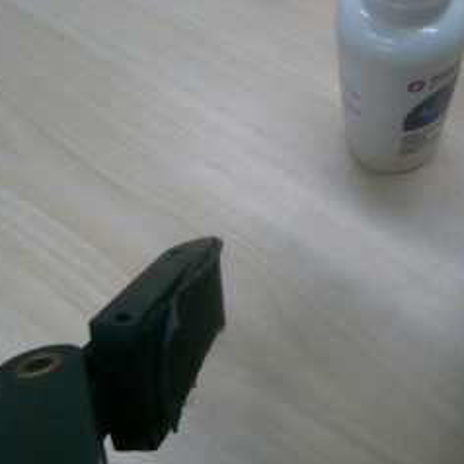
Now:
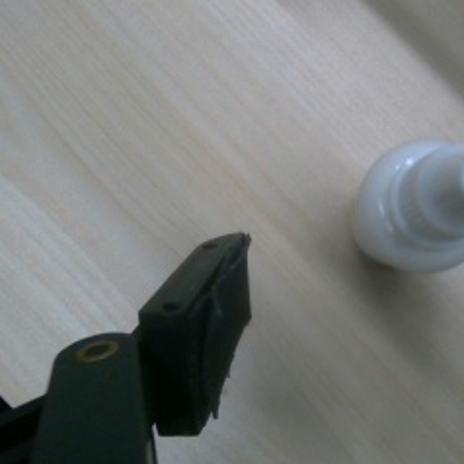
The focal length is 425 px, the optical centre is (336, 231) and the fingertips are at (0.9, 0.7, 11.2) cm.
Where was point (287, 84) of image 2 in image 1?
[261, 50]
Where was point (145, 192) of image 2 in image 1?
[139, 167]
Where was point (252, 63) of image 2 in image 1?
[226, 42]
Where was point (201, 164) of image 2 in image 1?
[191, 131]
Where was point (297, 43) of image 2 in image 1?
[263, 19]
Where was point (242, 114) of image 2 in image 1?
[223, 81]
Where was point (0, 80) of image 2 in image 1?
out of view
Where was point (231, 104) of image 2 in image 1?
[211, 77]
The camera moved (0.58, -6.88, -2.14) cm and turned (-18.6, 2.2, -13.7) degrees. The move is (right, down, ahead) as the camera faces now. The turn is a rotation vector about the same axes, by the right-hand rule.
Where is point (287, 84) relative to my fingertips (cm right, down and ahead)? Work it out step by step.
Match in image 1: (261, 50)
Lens distortion: small
With the camera's turn undone = (261, 50) rotated by (18.6, -2.2, 13.7) degrees = (300, -168)
Parallax in y = -168 - 84 = -252 px
Pixels from centre = -168 - 231 = -399 px
Depth = (focal length * move down - pixels from centre * move ahead) / parallax = (425 * (-6.88) - (-399) * (-2.14)) / (-252) = (-2924 - 853.86) / (-252) = -3777.86 / (-252) = 15.0 cm
Right of the camera = (x - centre x) * depth / focal length = (287 - 336) * 15.0 / 425 = -1.7 cm
Down from the camera = (y - centre y) * depth / focal length = (84 - 231) * 15.0 / 425 = -5.2 cm
From the fingertips = (right, down, depth) - fingertips = (-1.7, -5.2, 15.0) - (0.9, 0.7, 11.2) = (-2.6, -5.9, 3.8) cm
Between the fingers? no
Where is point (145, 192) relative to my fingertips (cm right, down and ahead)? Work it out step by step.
Match in image 1: (139, 167)
Lens distortion: small
With the camera's turn undone = (139, 167) rotated by (18.6, -2.2, 13.7) degrees = (133, -46)
Parallax in y = -46 - 192 = -238 px
Pixels from centre = -46 - 231 = -277 px
Depth = (focal length * move down - pixels from centre * move ahead) / parallax = (425 * (-6.88) - (-277) * (-2.14)) / (-238) = (-2924 - 592.78) / (-238) = -3516.78 / (-238) = 14.8 cm
Right of the camera = (x - centre x) * depth / focal length = (145 - 336) * 14.8 / 425 = -6.7 cm
Down from the camera = (y - centre y) * depth / focal length = (192 - 231) * 14.8 / 425 = -1.4 cm
From the fingertips = (right, down, depth) - fingertips = (-6.7, -1.4, 14.8) - (0.9, 0.7, 11.2) = (-7.6, -2.1, 3.6) cm
Between the fingers? no
